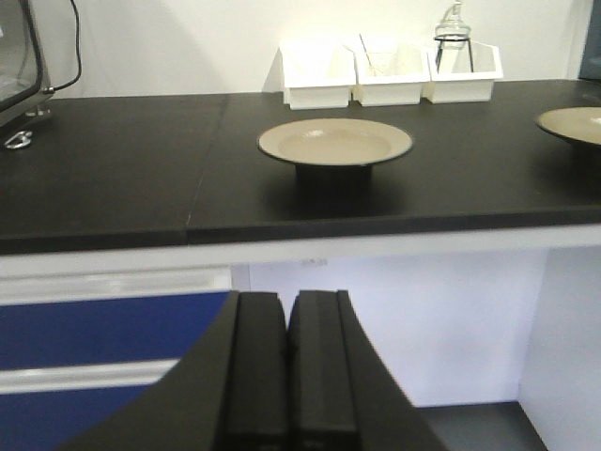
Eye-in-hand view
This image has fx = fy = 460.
- camera range to point [523, 123]: 34 inches
- camera range to point [281, 131]: 29 inches
- camera range to point [67, 320]: 24 inches
- camera range to point [64, 255]: 22 inches
- camera range to point [482, 266]: 41 inches
- camera range to point [174, 327]: 25 inches
- point [278, 323] depth: 4 inches
- estimated 3D distance, point [174, 327] to point [482, 266]: 28 inches
